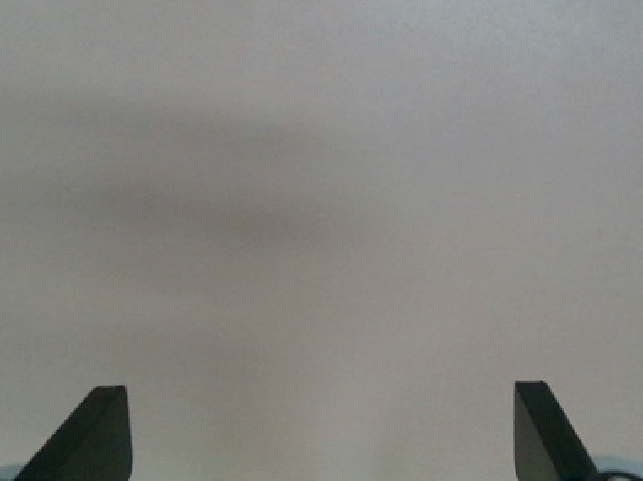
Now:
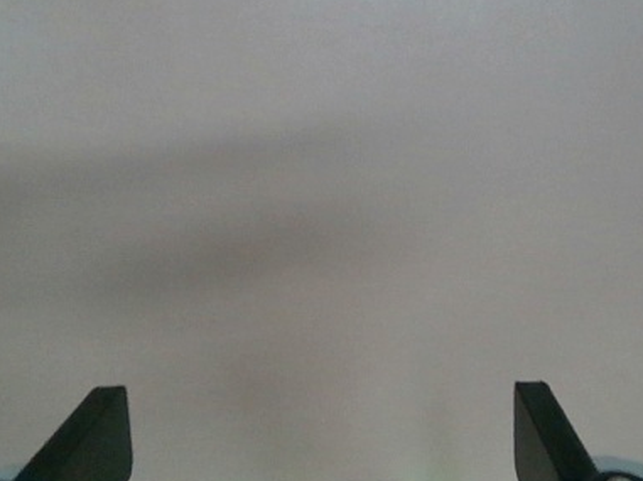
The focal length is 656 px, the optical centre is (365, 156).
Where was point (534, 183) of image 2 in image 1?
[550, 248]
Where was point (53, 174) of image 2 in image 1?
[98, 109]
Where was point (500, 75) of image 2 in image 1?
[549, 139]
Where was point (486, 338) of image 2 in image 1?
[462, 381]
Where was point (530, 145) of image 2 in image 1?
[557, 213]
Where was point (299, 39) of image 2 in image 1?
[374, 51]
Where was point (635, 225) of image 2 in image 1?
[630, 314]
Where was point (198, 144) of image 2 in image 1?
[247, 121]
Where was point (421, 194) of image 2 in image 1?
[442, 229]
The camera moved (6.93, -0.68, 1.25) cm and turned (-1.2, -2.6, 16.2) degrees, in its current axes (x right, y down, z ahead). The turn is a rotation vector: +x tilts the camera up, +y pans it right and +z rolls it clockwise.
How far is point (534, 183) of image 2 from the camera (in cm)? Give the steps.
Same point in image 1: (550, 248)
Lens distortion: small
With the camera's turn undone = (550, 248) rotated by (1.2, 2.6, -16.2) degrees = (599, 175)
Shift in x = 599 − 534 = 65 px
Pixels from centre = 599 − 365 = 234 px
Depth = (focal length × move right − pixels from centre × move ahead) ÷ shift = (656 × 6.93 − 234 × 1.25) ÷ 65 = (4546.08 − 292.5) ÷ 65 = 4253.58 ÷ 65 = 65.4 cm
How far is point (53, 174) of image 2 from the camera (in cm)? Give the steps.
Same point in image 1: (98, 109)
Lens distortion: small
With the camera's turn undone = (98, 109) rotated by (1.2, 2.6, -16.2) degrees = (127, 167)
Shift in x = 127 − 53 = 74 px
Pixels from centre = 127 − 365 = -238 px
Depth = (focal length × move right − pixels from centre × move ahead) ÷ shift = (656 × 6.93 − (-238) × 1.25) ÷ 74 = (4546.08 − (-297.5)) ÷ 74 = 4843.58 ÷ 74 = 65.5 cm
